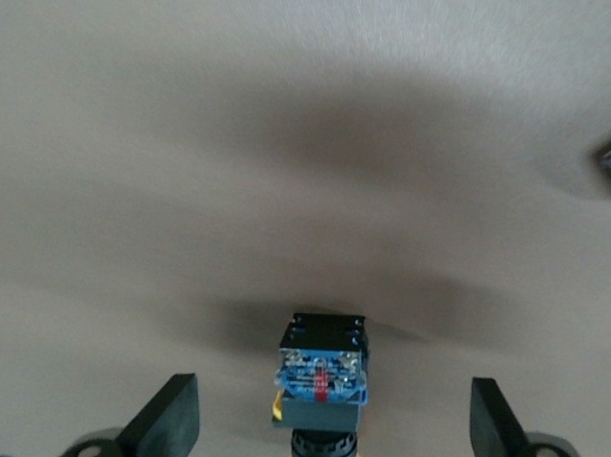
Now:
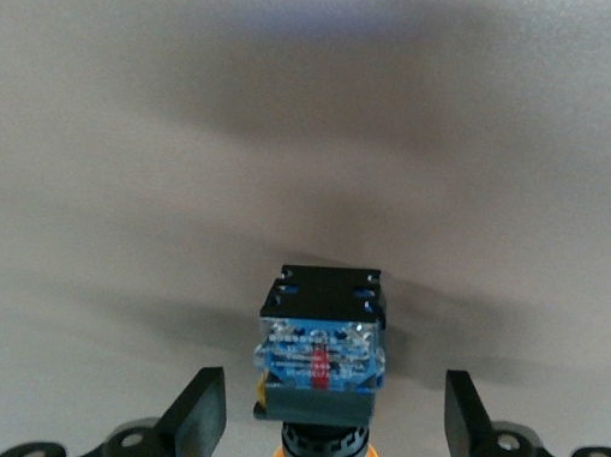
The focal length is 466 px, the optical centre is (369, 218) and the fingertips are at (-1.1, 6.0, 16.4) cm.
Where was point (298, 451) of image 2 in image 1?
[303, 452]
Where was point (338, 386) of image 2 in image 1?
[333, 400]
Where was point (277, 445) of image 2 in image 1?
[288, 448]
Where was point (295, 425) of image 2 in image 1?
[302, 431]
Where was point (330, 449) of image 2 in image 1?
[327, 450]
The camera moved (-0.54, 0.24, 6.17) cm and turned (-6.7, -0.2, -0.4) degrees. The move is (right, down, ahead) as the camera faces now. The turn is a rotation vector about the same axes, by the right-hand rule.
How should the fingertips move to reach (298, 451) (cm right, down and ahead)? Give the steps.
Same point in image 1: (303, 452)
Lens distortion: small
Corrected for the turn = (303, 452) rotated by (6.7, 0.2, 0.4) degrees = (306, 387)
Parallax in y = 387 − 451 = -64 px
Pixels from centre = 387 − 218 = 169 px
Depth = (focal length × move down − pixels from centre × move ahead) / parallax = (466 × 0.24 − 169 × 6.17) / (-64) = (111.84 − 1042.73) / (-64) = -930.89 / (-64) = 14.5 cm
Right of the camera = (x − centre x) × depth / focal length = (298 − 369) × 14.5 / 466 = -2.2 cm
Down from the camera = (y − centre y) × depth / focal length = (451 − 218) × 14.5 / 466 = 7.2 cm
Offset = (right, down, depth) − fingertips = (-2.2, 7.2, 14.5) − (-1.1, 6.0, 16.4) = (-1.1, 1.2, -1.9) cm
Would closing now pinch that exact spot? maybe
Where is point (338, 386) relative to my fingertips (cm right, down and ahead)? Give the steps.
Same point in image 1: (333, 400)
Lens distortion: small
Corrected for the turn = (333, 400) rotated by (6.7, 0.2, 0.4) degrees = (335, 339)
Parallax in y = 339 − 386 = -47 px
Pixels from centre = 339 − 218 = 121 px
Depth = (focal length × move down − pixels from centre × move ahead) / parallax = (466 × 0.24 − 121 × 6.17) / (-47) = (111.84 − 746.57) / (-47) = -634.73 / (-47) = 13.5 cm
Right of the camera = (x − centre x) × depth / focal length = (338 − 369) × 13.5 / 466 = -0.9 cm
Down from the camera = (y − centre y) × depth / focal length = (386 − 218) × 13.5 / 466 = 4.9 cm
Offset = (right, down, depth) − fingertips = (-0.9, 4.9, 13.5) − (-1.1, 6.0, 16.4) = (0.2, -1.1, -2.9) cm
Would closing now pinch that exact spot? maybe
